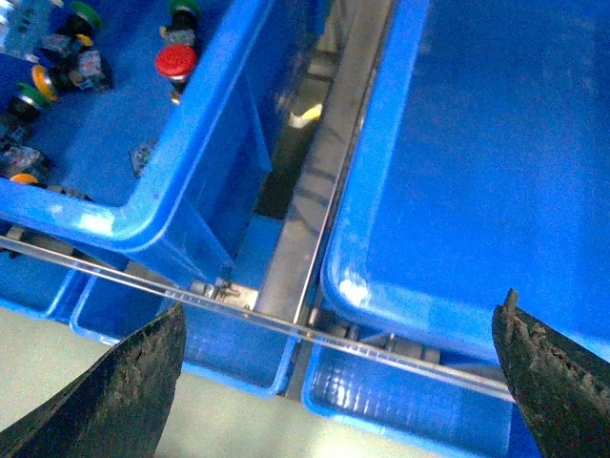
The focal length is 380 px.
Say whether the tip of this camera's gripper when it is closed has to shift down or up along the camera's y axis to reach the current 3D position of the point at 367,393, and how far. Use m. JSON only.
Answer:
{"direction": "down", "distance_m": 0.298}

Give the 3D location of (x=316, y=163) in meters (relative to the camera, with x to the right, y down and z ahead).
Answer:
(0.011, -0.069, 0.375)

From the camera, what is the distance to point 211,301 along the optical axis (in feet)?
1.052

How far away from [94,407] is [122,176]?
1.283ft

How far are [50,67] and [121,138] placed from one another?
0.140m

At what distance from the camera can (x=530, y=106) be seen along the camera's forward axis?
417mm

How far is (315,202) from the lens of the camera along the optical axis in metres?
0.357

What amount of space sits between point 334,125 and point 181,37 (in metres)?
0.219

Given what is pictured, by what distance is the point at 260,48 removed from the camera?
0.273m

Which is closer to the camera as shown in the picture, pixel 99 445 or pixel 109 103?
pixel 99 445

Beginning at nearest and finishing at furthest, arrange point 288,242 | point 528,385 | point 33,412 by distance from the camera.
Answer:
point 33,412, point 528,385, point 288,242

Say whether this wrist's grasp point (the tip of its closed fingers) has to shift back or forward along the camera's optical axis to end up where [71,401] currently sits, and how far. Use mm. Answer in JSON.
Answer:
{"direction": "back", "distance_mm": 34}

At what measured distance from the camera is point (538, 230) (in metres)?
0.354

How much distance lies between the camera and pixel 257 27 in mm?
245

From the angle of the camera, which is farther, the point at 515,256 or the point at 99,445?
the point at 515,256

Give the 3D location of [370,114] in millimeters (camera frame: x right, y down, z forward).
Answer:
(34, -62, 196)

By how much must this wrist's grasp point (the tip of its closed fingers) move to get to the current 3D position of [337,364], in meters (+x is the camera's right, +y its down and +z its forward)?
(0.058, 0.243, 0.672)

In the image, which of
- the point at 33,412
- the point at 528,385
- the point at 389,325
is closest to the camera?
the point at 33,412

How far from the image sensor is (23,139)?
43.4cm

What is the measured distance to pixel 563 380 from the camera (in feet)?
0.247

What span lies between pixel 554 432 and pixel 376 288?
87 mm

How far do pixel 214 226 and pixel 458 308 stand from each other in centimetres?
18.8

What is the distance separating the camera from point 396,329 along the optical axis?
16.3 centimetres

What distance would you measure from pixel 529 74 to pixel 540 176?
0.138m

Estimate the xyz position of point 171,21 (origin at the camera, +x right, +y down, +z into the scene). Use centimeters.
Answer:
(-17.7, -27.9, 49.5)

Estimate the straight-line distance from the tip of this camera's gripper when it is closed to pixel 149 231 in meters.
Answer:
0.124

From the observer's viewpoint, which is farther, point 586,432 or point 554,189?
point 554,189
